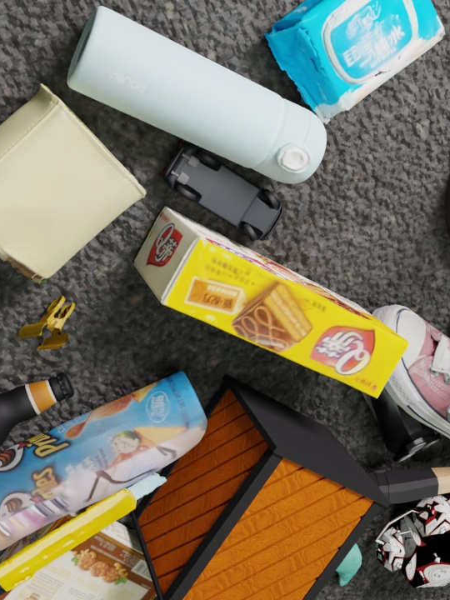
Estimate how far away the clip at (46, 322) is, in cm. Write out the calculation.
Opposite edges: (19, 338), (65, 298)
Actual span parallel to the image plane ≈ 5.2 cm
Apparent span = √((65 - 19)² + (338 - 298)²) = 61 px
Focal length ≈ 760 px
Distance from the camera = focal length · actual span / apparent span = 760 · 5.2 / 61 = 64.8 cm
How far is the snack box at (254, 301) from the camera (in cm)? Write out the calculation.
Opposite edges: (141, 243), (393, 370)
Actual span parallel to the image plane ≈ 24.9 cm
Apparent span = √((393 - 141)² + (370 - 243)²) = 282 px
Distance from the camera = focal length · actual span / apparent span = 760 · 24.9 / 282 = 67.1 cm
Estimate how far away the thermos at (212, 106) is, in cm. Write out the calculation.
Opposite edges: (77, 42), (320, 164)
Actual span parallel to the image plane ≈ 21.7 cm
Apparent span = √((320 - 77)² + (164 - 42)²) = 272 px
Distance from the camera = focal length · actual span / apparent span = 760 · 21.7 / 272 = 60.6 cm
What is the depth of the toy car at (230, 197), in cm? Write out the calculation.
Opposite edges: (171, 159), (275, 224)
Actual span parallel to the image plane ≈ 10.6 cm
Apparent span = √((275 - 171)² + (224 - 159)²) = 123 px
Distance from the camera = focal length · actual span / apparent span = 760 · 10.6 / 123 = 65.5 cm
